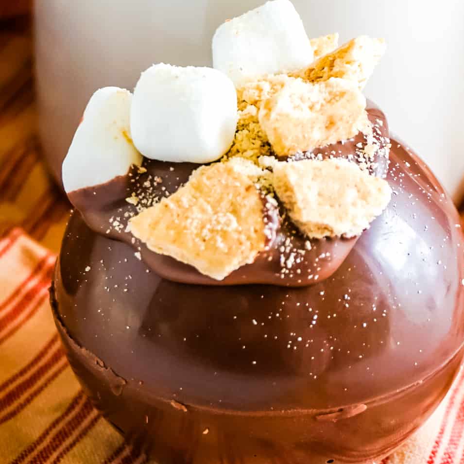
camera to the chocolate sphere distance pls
20.5 centimeters
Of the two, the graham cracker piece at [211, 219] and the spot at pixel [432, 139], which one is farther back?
the spot at pixel [432, 139]
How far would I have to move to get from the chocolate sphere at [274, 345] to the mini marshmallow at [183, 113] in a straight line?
3.5 centimeters
